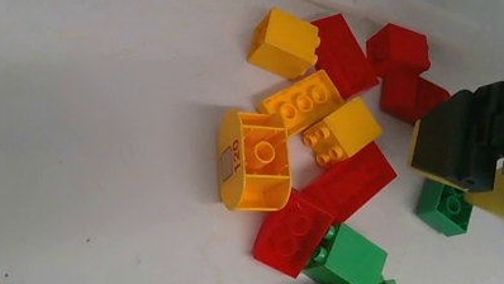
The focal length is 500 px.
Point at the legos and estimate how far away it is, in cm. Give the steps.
Position in the image: (348, 184)
Edges: (336, 164), (366, 200)
Apparent span = √((366 − 336)² + (200 − 164)²) = 47 px
Real span ≈ 3.2 cm
Distance = focal length × real span ÷ apparent span = 500 × 3.2 ÷ 47 = 34.0 cm
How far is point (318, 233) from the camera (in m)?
0.31
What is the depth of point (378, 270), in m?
0.31
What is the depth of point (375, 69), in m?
0.40
